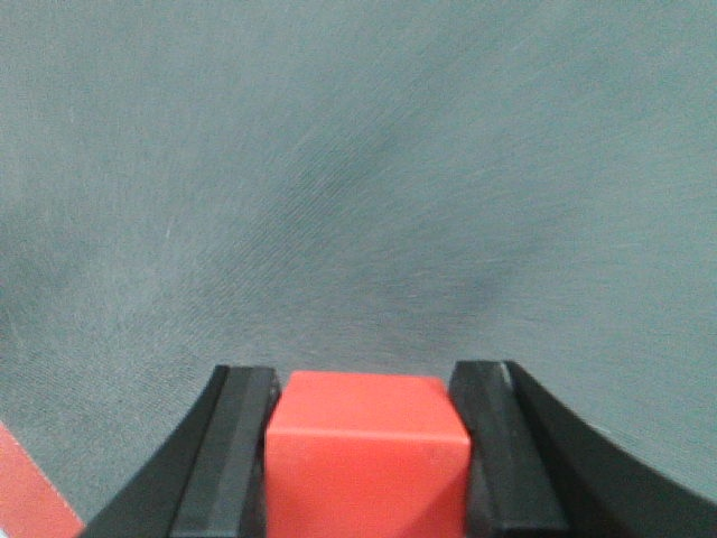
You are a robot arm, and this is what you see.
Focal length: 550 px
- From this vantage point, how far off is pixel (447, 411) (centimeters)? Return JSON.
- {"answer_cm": 10.0}
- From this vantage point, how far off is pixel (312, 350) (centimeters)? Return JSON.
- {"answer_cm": 25.7}
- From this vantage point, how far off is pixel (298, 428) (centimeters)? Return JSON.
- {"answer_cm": 9.2}
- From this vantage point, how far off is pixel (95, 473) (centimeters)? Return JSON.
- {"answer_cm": 24.4}
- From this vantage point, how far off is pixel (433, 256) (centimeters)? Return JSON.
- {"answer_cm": 27.0}
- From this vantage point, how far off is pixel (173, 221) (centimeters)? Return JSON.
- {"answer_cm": 27.8}
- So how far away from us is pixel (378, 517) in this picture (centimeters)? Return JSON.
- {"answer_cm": 9.6}
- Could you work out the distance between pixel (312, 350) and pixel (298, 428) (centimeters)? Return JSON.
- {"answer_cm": 16.7}
